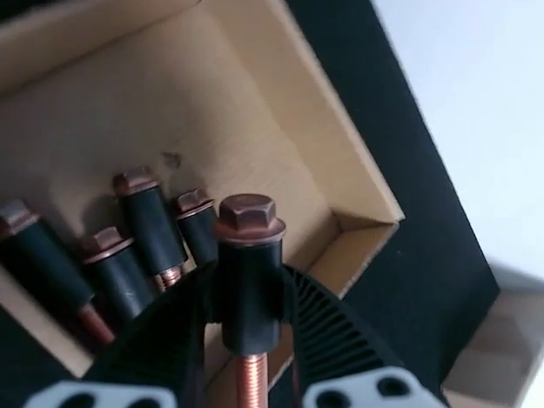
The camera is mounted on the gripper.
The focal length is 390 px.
Checking: how far is the box at pixel [341, 143] from my camera right now?

Seen from the camera, the box at pixel [341, 143] lies at a depth of 8.4 inches.

Going by depth from the camera, is the spot at pixel [153, 73] the nearer one relative to the black sleeve at pixel [247, 257]? Reply YES or NO.

NO

please estimate depth for the spot at pixel [417, 258]

The spot at pixel [417, 258] is at a depth of 11.8 inches.

Please compare the spot at pixel [253, 137] and the spot at pixel [371, 297] and say which is nearer to the camera.

The spot at pixel [253, 137] and the spot at pixel [371, 297] differ in depth, and the closer of them is the spot at pixel [253, 137].

How far is the spot at pixel [386, 368] from me, looking through this camera?

The estimated depth of the spot at pixel [386, 368] from the camera is 3.3 inches.

